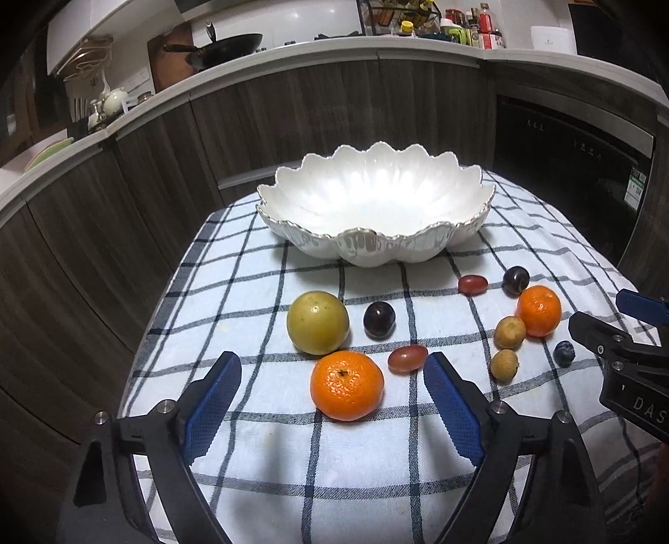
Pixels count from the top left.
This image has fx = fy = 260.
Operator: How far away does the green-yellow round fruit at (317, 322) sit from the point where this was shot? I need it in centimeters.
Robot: Maybe 17.4 cm.
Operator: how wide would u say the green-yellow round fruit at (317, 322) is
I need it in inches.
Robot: Somewhere near 1.8 in.
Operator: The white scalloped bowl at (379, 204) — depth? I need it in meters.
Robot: The camera is 0.349 m from the white scalloped bowl at (379, 204).
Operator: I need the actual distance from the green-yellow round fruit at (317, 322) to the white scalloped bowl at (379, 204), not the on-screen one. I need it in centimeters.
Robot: Roughly 23.6 cm.
